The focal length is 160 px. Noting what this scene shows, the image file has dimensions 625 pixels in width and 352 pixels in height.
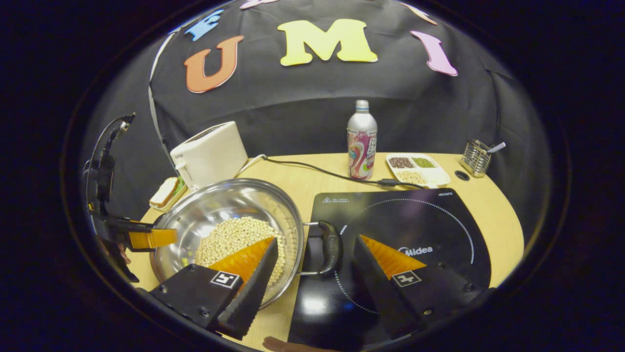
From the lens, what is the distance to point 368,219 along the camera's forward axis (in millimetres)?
207

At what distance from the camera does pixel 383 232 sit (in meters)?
0.181

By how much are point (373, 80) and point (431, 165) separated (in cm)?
38.9

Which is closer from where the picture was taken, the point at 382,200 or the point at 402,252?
the point at 402,252

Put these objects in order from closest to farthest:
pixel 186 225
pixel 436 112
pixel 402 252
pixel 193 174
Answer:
pixel 402 252 < pixel 186 225 < pixel 193 174 < pixel 436 112

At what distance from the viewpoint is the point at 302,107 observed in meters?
0.516

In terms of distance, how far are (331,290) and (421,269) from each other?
0.106 metres

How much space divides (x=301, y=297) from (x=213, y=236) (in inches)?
7.59

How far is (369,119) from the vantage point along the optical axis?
0.286 m

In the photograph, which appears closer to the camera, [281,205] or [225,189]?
[281,205]

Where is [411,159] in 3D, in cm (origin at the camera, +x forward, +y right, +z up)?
(39.7, 28.9, 7.1)

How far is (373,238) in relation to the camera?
0.582 ft

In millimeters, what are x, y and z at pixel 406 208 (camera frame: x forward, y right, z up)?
(208, 142, -48)

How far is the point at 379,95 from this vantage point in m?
0.457

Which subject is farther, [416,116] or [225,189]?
[416,116]

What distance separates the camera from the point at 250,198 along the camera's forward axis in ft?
0.843

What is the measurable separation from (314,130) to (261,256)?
1.773 ft

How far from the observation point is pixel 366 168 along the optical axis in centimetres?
34.5

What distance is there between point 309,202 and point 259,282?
240mm

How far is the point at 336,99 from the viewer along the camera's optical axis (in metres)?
0.489

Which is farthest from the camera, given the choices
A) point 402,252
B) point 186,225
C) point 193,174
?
point 193,174

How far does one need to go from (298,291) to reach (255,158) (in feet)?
1.535

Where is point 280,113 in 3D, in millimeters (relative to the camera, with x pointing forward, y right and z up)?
(530, -129, 286)
